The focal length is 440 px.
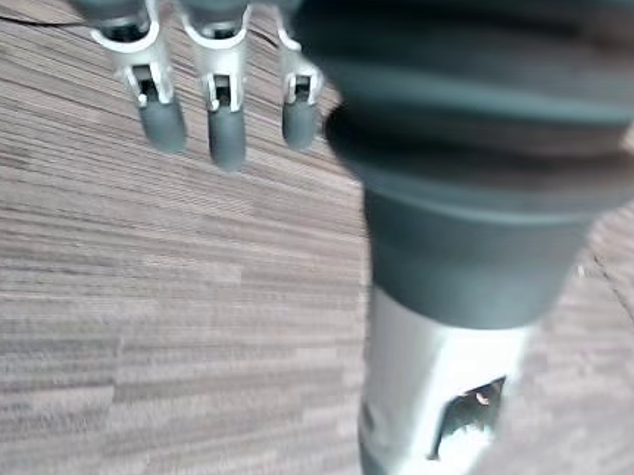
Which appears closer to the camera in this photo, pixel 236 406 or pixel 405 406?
pixel 405 406

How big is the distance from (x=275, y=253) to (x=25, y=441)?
17.02 inches

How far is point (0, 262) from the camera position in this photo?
1.685ft

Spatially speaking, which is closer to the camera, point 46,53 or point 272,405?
point 46,53

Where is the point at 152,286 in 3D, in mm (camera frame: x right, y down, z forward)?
(-240, 70, 629)

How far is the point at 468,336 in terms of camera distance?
68 mm

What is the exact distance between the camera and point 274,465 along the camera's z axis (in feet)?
2.572

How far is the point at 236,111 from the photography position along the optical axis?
0.550 feet

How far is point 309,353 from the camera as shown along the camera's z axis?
823 mm

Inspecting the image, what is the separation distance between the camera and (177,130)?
0.166 m

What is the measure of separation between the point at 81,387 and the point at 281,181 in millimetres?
429

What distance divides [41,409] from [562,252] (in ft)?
2.141

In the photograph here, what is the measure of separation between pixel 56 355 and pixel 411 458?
588 millimetres

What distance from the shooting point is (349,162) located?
6.5cm

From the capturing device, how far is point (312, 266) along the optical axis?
0.816 meters

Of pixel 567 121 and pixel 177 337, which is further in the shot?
pixel 177 337

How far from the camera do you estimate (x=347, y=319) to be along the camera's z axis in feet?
2.904

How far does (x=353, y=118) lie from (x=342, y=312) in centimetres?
82.9

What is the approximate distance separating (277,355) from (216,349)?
0.121 metres

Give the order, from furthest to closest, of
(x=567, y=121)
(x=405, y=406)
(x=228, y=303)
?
(x=228, y=303) → (x=405, y=406) → (x=567, y=121)

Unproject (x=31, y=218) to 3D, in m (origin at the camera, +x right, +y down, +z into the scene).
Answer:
(-0.352, -0.024, 0.532)

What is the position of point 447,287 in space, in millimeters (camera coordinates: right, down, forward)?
(18, 7, 63)

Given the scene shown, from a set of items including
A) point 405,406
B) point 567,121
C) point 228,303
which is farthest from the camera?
point 228,303
